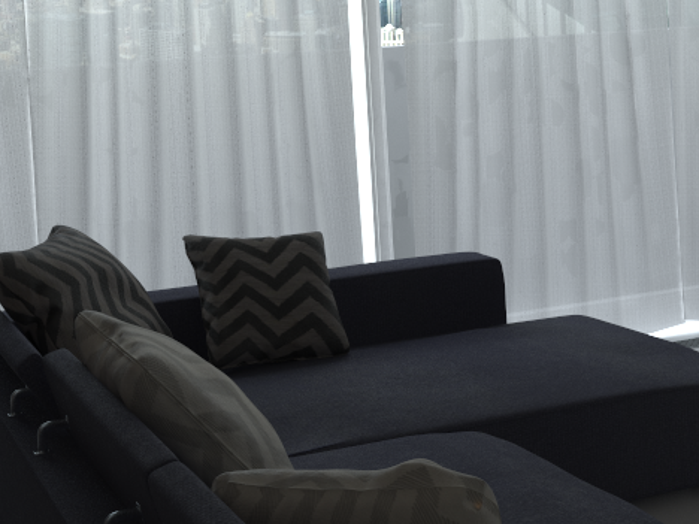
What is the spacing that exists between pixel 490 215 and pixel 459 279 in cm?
79

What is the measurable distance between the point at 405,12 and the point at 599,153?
95cm

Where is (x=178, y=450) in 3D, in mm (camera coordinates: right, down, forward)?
(-290, 314, 2297)

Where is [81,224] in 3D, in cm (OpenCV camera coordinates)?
(-85, -12, 418)

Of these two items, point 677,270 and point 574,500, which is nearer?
point 574,500

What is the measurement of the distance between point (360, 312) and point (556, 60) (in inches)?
56.2

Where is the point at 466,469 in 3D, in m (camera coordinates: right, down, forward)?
(0.24, 0.41, 2.77)

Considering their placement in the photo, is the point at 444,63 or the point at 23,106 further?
the point at 444,63

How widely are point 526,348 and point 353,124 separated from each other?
1203 millimetres

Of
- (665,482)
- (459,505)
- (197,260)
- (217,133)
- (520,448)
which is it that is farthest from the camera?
(217,133)

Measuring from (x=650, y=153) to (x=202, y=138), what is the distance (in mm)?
1748

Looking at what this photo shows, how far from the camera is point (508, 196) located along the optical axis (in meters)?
4.74

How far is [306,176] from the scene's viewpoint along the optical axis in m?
4.47

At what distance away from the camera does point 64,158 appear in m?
4.18

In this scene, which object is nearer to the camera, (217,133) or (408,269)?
(408,269)

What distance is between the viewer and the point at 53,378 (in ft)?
8.50

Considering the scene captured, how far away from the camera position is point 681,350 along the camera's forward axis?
146 inches

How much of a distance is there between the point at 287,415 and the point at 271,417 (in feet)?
0.13

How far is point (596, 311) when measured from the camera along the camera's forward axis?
16.5 feet

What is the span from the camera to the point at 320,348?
3.65m

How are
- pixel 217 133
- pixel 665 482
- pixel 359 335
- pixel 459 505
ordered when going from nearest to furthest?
pixel 459 505, pixel 665 482, pixel 359 335, pixel 217 133

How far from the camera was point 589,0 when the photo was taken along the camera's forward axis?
15.8 ft

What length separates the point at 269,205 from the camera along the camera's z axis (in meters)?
4.46
